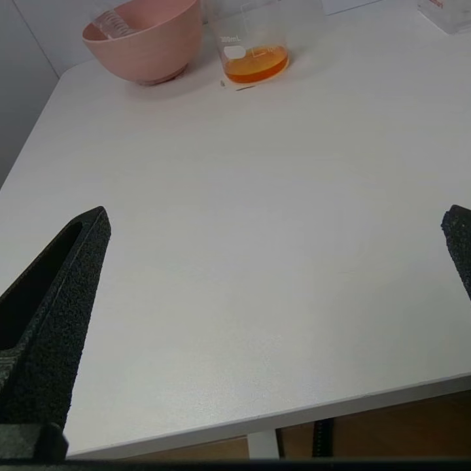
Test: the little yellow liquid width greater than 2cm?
yep

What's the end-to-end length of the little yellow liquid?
approx. 7cm

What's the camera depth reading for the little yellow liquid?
approx. 45cm

